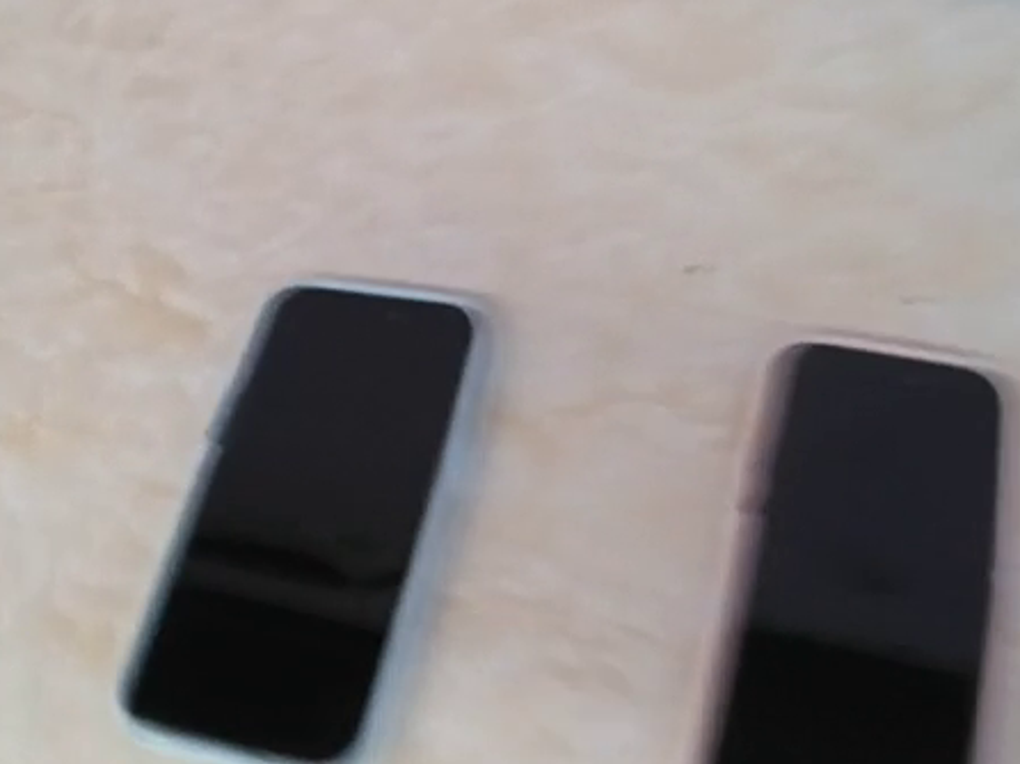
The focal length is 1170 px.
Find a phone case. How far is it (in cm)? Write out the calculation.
Pixel: (451, 483)
Edges: (192, 483), (447, 565)
Size in pixels = √((447 - 192)² + (565 - 483)²) = 268 px
Real size ≈ 7.7 cm
Distance from the camera = focal length × real size / size in pixels = 1170 × 7.7 / 268 = 33.6 cm
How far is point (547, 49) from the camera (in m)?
0.432
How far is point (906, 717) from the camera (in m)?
0.266
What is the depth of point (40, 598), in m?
0.328
